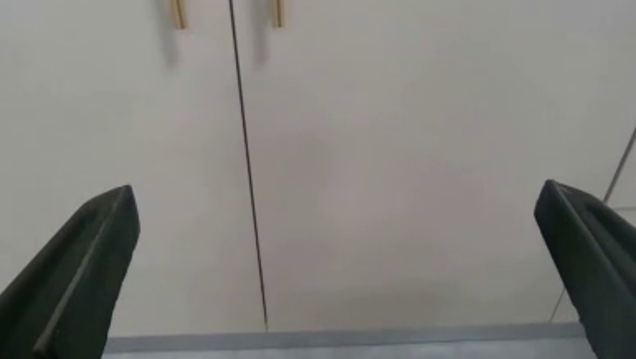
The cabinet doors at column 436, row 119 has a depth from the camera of 0.516 m.
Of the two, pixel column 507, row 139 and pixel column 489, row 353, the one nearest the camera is pixel column 507, row 139.
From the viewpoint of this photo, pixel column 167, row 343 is 0.768 m away.
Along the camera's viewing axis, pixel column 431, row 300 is 0.680 m out.
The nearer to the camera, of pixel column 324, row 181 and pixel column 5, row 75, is pixel column 5, row 75.
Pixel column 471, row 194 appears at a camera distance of 0.574 m.
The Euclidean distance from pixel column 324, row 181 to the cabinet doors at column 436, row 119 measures 0.124 m.
